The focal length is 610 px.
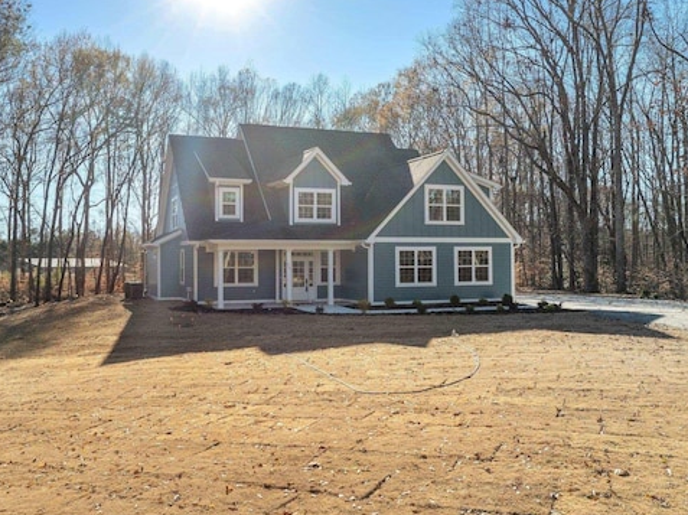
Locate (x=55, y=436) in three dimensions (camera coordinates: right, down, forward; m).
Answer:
(-2.97, 1.84, 6.19)

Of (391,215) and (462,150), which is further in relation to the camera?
(462,150)

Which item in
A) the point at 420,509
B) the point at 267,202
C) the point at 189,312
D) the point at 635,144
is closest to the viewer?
the point at 420,509

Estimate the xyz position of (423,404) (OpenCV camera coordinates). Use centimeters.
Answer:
(91, 170, 721)

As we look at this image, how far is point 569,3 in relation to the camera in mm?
29010

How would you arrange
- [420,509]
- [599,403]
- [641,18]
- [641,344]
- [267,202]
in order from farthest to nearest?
[641,18], [267,202], [641,344], [599,403], [420,509]

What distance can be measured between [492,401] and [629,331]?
29.6 ft

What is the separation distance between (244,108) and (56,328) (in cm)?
2454

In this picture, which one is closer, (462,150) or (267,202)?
(267,202)

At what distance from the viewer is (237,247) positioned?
20.4 metres

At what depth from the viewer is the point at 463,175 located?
871 inches

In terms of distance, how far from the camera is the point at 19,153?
2934 centimetres

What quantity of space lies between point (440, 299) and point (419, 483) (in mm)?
17555

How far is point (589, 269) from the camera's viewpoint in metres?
30.2

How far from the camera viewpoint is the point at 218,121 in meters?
39.0

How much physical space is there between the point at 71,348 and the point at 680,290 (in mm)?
23678

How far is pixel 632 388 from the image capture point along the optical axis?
26.1 feet

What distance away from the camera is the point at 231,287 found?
70.1ft

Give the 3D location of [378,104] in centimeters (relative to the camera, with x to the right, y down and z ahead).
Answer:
(220, -985, 3928)

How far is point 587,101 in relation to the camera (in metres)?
32.3

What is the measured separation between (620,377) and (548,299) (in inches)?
689

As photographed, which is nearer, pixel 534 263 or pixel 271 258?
pixel 271 258

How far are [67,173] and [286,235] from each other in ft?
52.9
